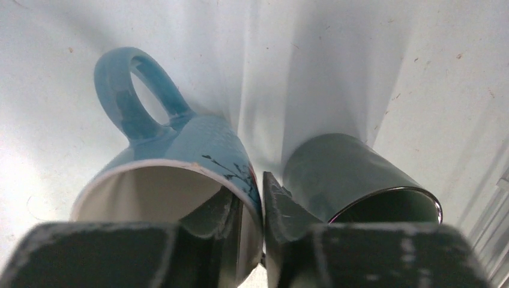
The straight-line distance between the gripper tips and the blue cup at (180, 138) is 4.9 cm.
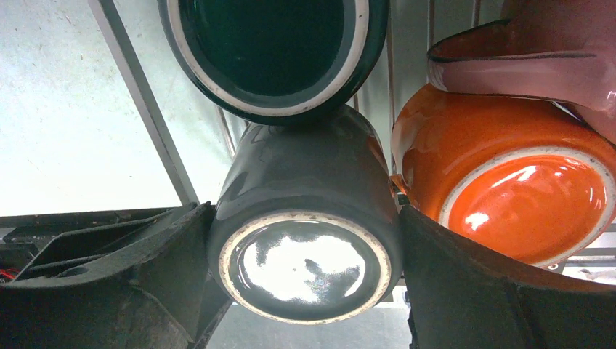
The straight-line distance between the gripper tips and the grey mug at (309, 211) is 4.5 cm.
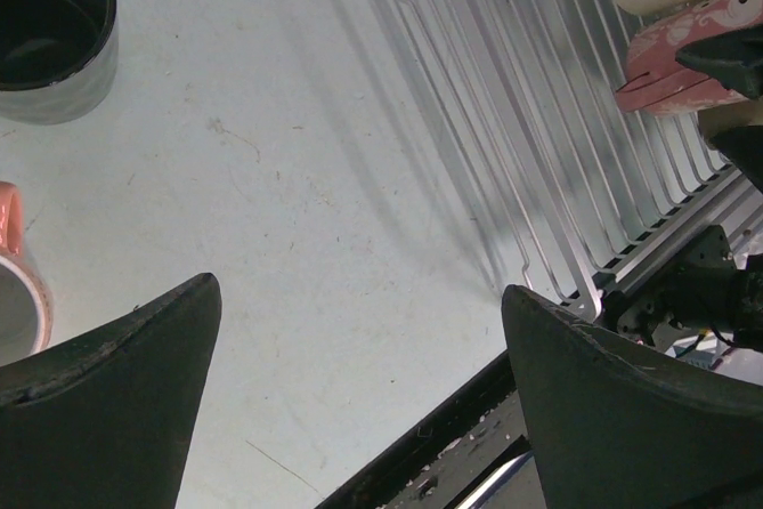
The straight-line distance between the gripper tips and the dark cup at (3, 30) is 26.9 cm.
